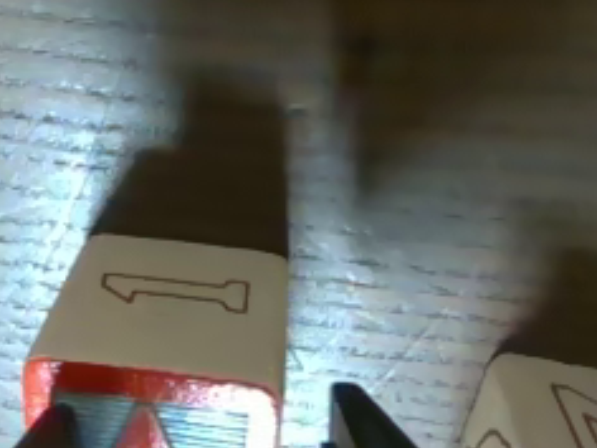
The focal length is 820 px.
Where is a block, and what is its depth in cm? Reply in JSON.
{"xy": [163, 345], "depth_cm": 9.6}
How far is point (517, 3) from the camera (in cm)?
9.9
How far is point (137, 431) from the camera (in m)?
0.095
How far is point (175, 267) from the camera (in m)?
0.111
